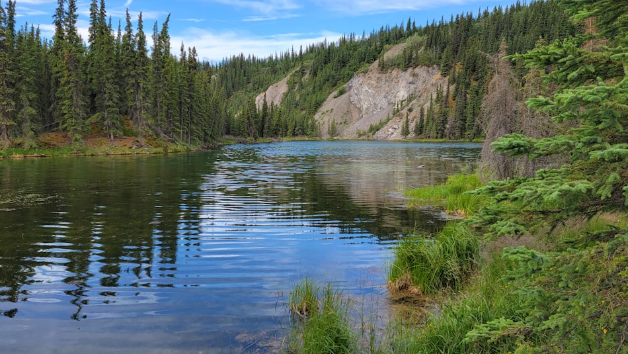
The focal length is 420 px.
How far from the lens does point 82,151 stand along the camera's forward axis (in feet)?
206

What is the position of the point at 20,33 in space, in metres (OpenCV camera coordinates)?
(-46.11, -22.51, 65.12)

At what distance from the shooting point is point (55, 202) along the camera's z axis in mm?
21413

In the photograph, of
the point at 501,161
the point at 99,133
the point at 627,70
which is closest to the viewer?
the point at 627,70

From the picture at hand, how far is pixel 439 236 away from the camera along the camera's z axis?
36.7 ft

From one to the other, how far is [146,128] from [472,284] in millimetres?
75573

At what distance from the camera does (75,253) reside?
12420 mm

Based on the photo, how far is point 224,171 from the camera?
4221cm

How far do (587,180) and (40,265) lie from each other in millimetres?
12631

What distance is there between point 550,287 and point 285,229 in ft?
41.9

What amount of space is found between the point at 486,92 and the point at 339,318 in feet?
68.1

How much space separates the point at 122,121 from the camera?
76402 millimetres

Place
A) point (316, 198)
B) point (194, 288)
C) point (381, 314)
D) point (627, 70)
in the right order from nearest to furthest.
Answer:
point (627, 70) → point (381, 314) → point (194, 288) → point (316, 198)

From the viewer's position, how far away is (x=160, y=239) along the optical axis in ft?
47.2

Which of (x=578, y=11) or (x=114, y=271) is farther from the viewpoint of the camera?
(x=114, y=271)

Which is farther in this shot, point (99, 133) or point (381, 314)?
point (99, 133)

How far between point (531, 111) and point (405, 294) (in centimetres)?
1486

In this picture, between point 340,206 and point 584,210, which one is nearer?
point 584,210

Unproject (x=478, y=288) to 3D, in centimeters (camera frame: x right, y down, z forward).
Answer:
(319, 217, 806)

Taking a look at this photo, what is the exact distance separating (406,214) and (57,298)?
1450 centimetres

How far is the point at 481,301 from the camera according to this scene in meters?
6.93

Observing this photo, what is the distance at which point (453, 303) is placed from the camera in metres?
7.41

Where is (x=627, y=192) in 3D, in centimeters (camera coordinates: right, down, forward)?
(264, 13, 351)
